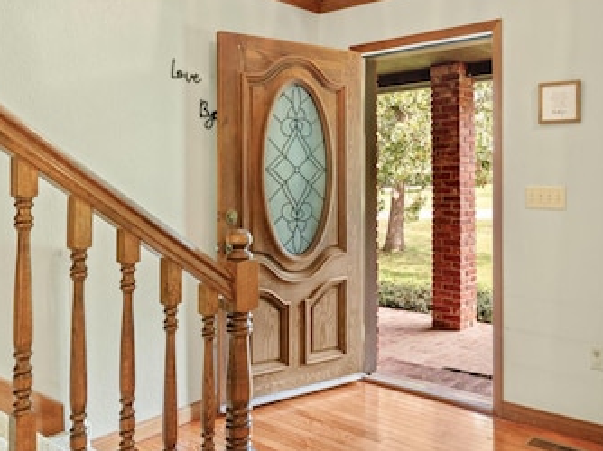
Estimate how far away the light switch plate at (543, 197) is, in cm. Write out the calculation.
Edges: (525, 197), (565, 197)
Actual span ≈ 21.8 cm
Span in the image = 565 − 525 = 40 px
Focal length ≈ 570 px
Depth = focal length × actual span / span in the image = 570 × 21.8 / 40 = 310.6 cm
